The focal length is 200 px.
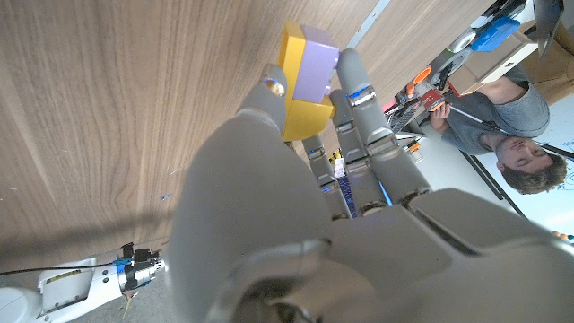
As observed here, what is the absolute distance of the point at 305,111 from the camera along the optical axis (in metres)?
0.138

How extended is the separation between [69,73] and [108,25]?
0.201ft

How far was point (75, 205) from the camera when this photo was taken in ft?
1.099

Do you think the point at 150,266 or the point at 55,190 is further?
the point at 150,266

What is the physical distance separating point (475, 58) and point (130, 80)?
1.032m

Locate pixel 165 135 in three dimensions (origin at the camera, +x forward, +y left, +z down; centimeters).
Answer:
(29.4, 18.1, -5.0)

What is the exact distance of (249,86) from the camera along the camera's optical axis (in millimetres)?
287

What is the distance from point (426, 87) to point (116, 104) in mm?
917

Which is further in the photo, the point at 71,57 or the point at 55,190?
the point at 55,190

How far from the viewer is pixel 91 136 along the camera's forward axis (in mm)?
247

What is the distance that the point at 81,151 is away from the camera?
0.841 feet

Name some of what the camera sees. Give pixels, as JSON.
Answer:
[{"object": "legos", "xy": [305, 75]}]

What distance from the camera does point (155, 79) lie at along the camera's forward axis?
0.223 m

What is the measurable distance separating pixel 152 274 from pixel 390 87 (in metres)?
0.631

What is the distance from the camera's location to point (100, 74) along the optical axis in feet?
0.646

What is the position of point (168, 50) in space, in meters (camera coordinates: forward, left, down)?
(0.205, 0.124, -0.115)

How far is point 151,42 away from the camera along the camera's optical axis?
0.194 m

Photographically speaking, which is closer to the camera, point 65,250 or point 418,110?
point 65,250
